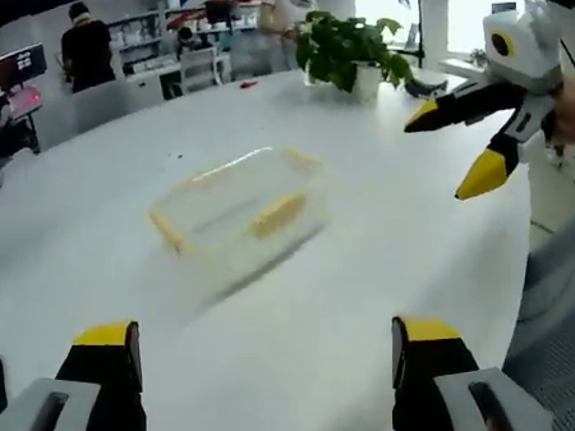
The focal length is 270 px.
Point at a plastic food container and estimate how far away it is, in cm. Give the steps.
Position in the image: (240, 215)
Opposite edges: (220, 166), (280, 260)
Size in the image = sqrt((280 - 220)**2 + (260 - 166)**2) = 112 px
Physical size ~ 13.3 cm
Depth = focal length * physical size / size in the image = 270 * 13.3 / 112 = 32.1 cm
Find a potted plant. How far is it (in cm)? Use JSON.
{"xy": [345, 54], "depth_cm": 65.8}
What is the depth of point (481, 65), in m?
2.774
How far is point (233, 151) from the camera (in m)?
0.526
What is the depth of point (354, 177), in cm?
40.9
